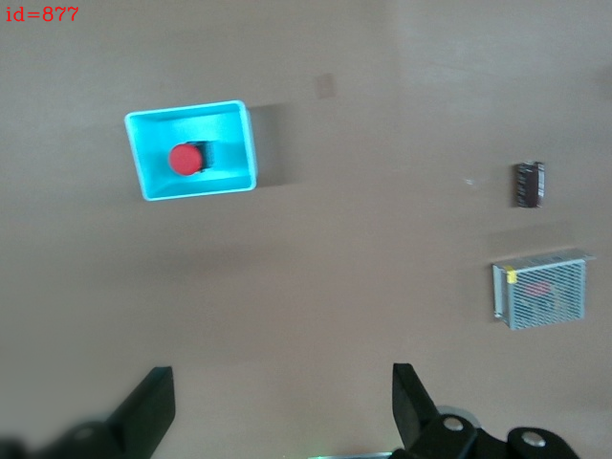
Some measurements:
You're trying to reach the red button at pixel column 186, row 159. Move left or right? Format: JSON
{"answer": "left"}

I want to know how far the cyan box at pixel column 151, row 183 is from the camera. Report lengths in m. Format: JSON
{"answer_m": 0.484}

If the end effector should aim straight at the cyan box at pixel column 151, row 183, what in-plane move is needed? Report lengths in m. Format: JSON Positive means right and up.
{"right_m": -0.196, "up_m": 0.100}

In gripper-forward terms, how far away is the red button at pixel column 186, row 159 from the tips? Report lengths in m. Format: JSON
{"answer_m": 0.293}

